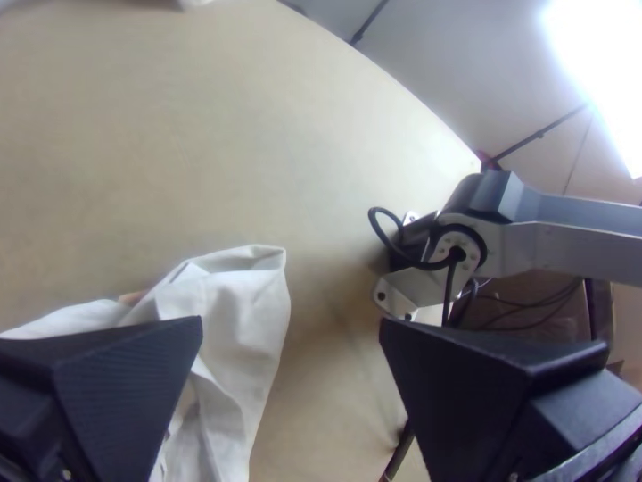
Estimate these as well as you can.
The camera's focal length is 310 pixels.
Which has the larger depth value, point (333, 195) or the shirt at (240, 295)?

point (333, 195)

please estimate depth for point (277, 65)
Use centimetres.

31.5

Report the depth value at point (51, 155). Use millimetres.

182

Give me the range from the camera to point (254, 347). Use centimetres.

22.0

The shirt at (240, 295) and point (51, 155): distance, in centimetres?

21.1

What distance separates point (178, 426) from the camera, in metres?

0.181

